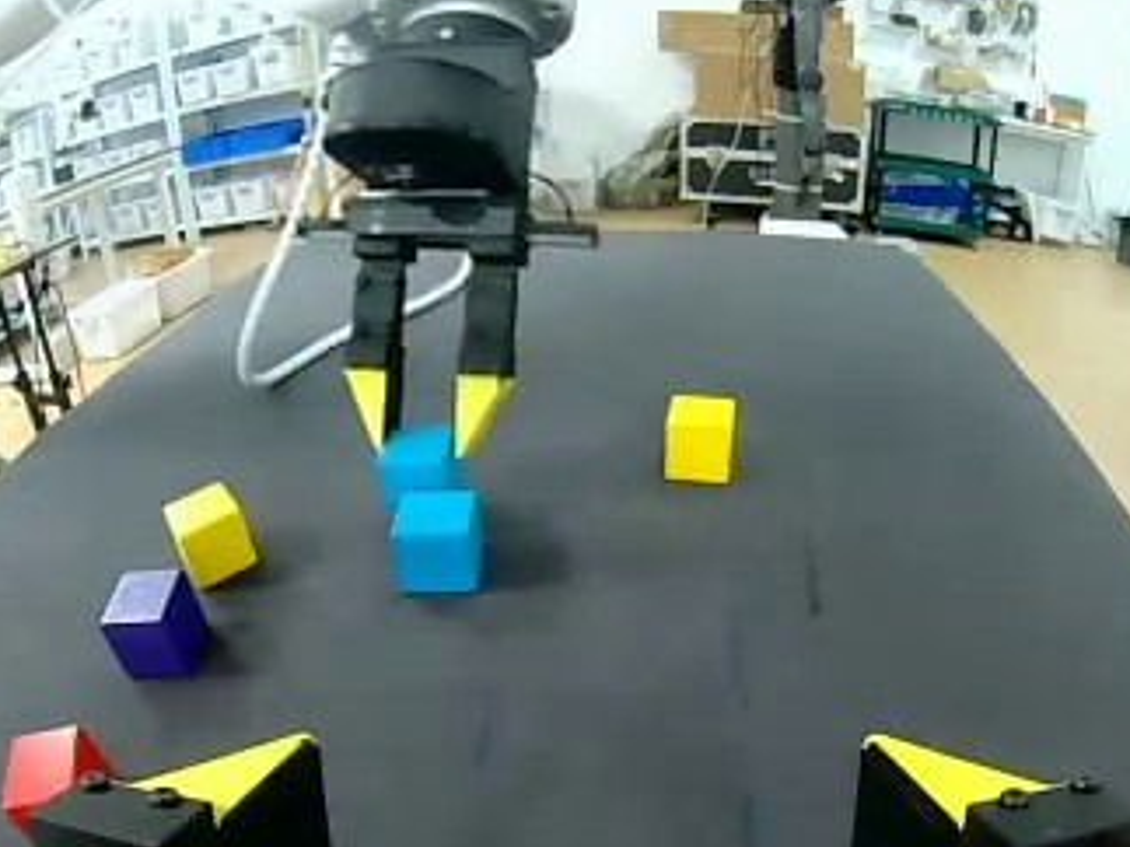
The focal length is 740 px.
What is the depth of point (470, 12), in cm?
26.5
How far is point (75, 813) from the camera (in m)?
0.06
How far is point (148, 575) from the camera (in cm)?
24.4
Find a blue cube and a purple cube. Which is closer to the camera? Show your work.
Blue cube: at (435, 530), depth ≈ 27.1 cm
Purple cube: at (155, 628), depth ≈ 22.6 cm
Depths: 22.6 < 27.1
Closer: purple cube
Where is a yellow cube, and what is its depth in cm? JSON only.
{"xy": [211, 530], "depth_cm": 27.7}
